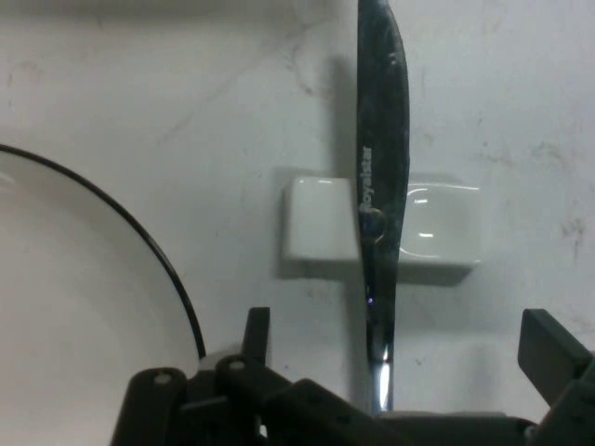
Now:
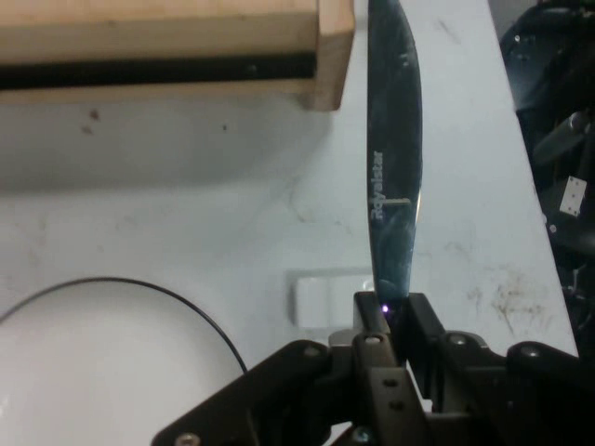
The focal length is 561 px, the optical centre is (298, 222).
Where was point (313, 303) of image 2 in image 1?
[318, 218]
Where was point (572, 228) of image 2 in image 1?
out of view
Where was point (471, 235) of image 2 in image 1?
[576, 136]
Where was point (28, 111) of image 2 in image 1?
out of view
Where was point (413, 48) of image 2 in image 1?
moved
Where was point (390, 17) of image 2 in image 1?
moved
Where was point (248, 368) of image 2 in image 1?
[203, 315]
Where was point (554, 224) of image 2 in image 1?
out of view
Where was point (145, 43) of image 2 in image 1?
out of view
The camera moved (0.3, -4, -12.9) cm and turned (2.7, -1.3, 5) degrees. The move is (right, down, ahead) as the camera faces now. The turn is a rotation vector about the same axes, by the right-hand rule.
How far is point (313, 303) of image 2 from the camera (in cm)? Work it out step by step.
Match in image 1: (318, 218)
Lens distortion: small
With the camera's turn undone = (318, 218) rotated by (-2.7, 1.3, -5) degrees = (331, 242)
Parallax in y = 242 - 303 = -61 px
Pixels from centre = 242 - 222 = 20 px
Depth = (focal length * move down - pixels from centre * move ahead) / parallax = (561 * (-4) - 20 * (-12.9)) / (-61) = (-2244 - (-258)) / (-61) = -1986 / (-61) = 32.6 cm
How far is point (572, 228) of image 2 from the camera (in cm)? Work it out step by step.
Match in image 1: out of view, so can't triangulate
Depth: about 59.4 cm
